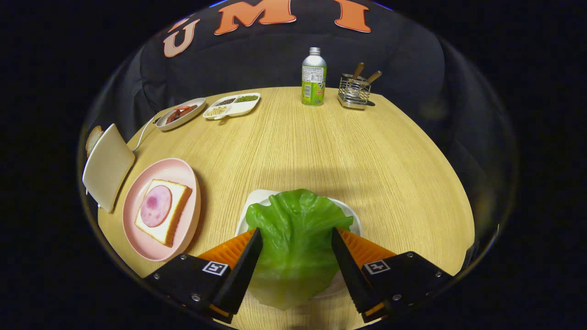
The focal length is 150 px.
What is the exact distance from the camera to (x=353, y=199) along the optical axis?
7.49 inches

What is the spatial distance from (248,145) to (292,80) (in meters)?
0.48

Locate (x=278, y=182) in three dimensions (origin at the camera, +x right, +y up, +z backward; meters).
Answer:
(-0.029, -0.018, -0.214)

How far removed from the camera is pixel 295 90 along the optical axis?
480 mm

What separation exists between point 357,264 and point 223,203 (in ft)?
0.60

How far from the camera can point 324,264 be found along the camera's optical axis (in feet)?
0.38

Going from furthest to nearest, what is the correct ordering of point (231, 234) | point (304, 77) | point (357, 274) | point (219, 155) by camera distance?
point (304, 77) > point (219, 155) > point (231, 234) > point (357, 274)

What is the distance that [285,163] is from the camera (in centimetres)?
23.8

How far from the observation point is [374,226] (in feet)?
0.53

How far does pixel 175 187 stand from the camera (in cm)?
16.8

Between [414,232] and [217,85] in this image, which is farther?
[217,85]

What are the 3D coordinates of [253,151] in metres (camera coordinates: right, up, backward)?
(-0.080, 0.041, -0.260)

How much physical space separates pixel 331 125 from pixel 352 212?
22.3cm

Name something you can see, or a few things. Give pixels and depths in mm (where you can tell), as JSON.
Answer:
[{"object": "table", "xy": [321, 151], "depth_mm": 256}, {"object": "covering slice", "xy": [94, 139]}, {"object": "toaster", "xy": [107, 167]}, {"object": "pink plate", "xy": [161, 208]}, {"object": "leafy greens", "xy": [296, 238], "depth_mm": 133}]

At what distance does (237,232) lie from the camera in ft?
0.51

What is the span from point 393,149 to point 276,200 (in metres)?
0.26

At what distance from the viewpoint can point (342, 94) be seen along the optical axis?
362mm

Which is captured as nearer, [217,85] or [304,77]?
[304,77]
